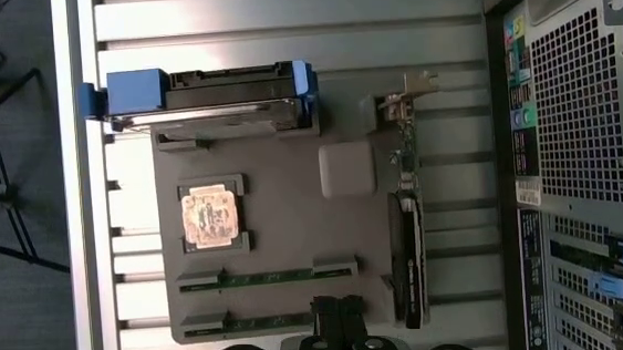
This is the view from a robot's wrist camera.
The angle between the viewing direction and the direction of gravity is 1 degree.
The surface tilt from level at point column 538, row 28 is 89 degrees.
